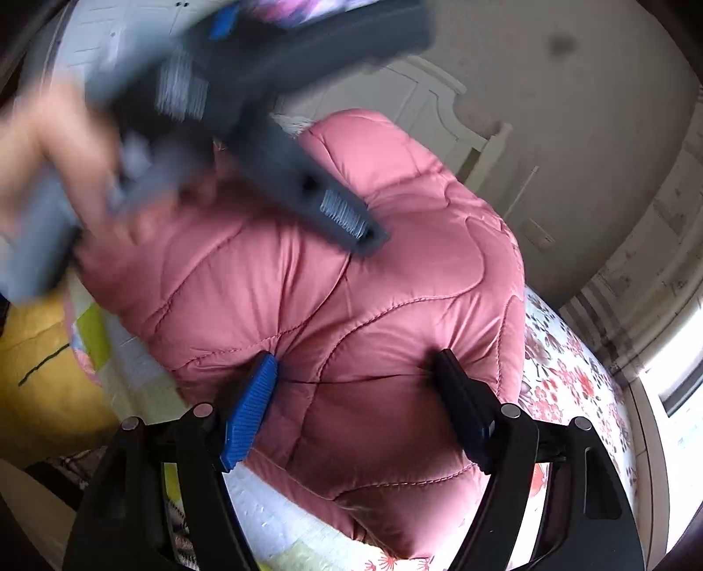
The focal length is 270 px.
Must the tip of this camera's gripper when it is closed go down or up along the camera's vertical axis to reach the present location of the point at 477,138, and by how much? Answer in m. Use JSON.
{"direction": "up", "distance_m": 0.787}

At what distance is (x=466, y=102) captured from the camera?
1.040 metres

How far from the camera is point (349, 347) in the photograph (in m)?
0.097

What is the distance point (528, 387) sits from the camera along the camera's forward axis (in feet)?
0.871

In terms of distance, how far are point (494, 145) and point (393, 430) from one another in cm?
140.9

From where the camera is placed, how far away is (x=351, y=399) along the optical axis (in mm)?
93

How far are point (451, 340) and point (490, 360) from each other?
0.072 feet

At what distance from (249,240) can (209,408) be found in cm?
5.6

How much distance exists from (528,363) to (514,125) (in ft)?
4.085

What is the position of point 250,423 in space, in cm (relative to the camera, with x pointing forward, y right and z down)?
(7.6, -3.3, 4.4)

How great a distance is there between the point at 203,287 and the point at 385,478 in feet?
0.300

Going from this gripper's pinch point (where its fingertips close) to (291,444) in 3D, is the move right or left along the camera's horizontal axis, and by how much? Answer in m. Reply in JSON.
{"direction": "left", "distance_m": 0.024}

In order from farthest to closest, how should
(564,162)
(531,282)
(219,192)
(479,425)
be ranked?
(531,282)
(564,162)
(219,192)
(479,425)

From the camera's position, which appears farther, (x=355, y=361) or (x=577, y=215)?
(x=577, y=215)

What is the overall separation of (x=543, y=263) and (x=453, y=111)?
0.892 m

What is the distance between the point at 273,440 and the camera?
0.300 ft

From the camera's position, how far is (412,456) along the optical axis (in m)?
0.077

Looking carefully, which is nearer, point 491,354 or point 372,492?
point 372,492

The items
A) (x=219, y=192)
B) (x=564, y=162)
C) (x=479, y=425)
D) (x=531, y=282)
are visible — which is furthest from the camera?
(x=531, y=282)

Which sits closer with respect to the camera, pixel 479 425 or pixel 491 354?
pixel 479 425

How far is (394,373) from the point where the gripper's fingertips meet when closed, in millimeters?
36

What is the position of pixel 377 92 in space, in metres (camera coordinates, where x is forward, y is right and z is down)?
(1.213, 0.151, -1.104)

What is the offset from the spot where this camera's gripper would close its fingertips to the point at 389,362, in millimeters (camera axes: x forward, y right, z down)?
(-33, 13, -10)

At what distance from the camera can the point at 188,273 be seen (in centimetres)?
8.7

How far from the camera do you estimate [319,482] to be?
8.1 centimetres

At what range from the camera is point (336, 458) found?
0.269ft

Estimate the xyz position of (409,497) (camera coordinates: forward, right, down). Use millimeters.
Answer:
(69, 20, 70)
